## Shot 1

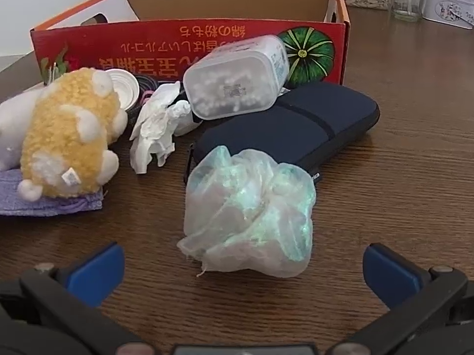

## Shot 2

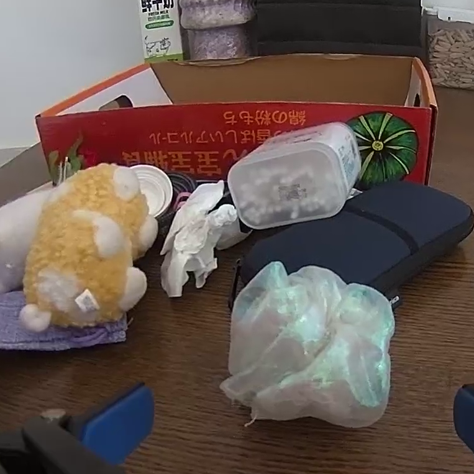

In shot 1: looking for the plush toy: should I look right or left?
left

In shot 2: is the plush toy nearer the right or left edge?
left

